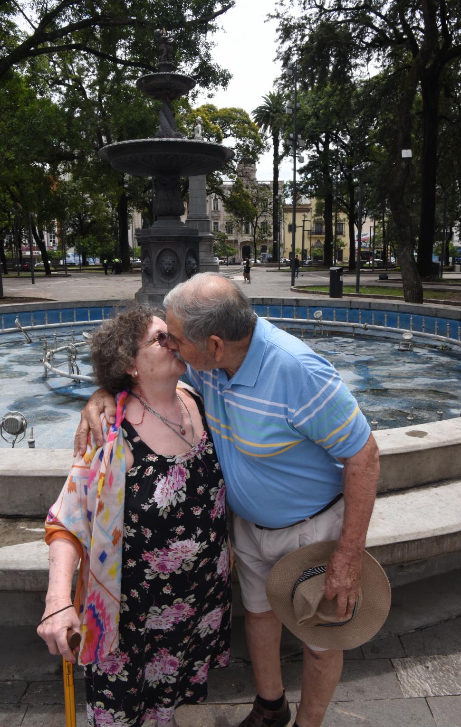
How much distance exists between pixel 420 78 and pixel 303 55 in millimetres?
4018

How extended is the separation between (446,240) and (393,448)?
5604 centimetres

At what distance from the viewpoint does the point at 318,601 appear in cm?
197

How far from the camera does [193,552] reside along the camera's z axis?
191cm

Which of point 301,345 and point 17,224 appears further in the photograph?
point 17,224

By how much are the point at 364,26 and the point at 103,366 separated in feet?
66.9

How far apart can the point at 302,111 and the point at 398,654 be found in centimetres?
3936

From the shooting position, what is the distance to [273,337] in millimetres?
1953

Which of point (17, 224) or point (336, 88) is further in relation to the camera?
point (17, 224)

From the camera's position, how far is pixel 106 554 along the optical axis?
6.00 ft

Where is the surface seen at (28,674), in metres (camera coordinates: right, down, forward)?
(-0.85, 1.32, 2.45)

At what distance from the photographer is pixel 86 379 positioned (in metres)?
7.21

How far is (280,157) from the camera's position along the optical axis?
49.2m

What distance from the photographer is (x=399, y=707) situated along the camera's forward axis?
2266 millimetres

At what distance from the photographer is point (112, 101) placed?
61.8ft

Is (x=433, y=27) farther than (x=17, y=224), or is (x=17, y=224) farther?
(x=17, y=224)

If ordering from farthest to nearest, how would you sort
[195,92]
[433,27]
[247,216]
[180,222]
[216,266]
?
[247,216] > [216,266] > [195,92] > [433,27] > [180,222]

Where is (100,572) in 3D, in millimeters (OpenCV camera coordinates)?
(-414, 667, 1843)

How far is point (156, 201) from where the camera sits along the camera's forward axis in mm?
10945

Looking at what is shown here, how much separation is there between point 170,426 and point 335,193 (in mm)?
40575

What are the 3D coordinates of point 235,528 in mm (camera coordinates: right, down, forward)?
(17, 629, 2207)

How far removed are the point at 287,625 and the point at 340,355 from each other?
760cm

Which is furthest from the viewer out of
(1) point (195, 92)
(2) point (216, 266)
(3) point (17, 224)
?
(3) point (17, 224)
